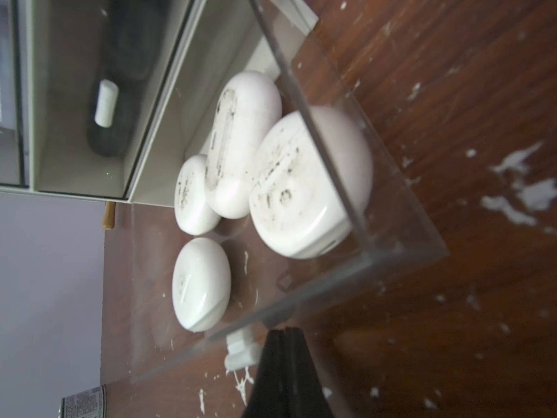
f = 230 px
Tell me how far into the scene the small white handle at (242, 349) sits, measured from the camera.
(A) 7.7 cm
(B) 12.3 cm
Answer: B
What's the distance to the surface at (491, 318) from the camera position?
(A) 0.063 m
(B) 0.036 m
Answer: A
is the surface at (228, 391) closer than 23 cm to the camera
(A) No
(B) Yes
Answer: B
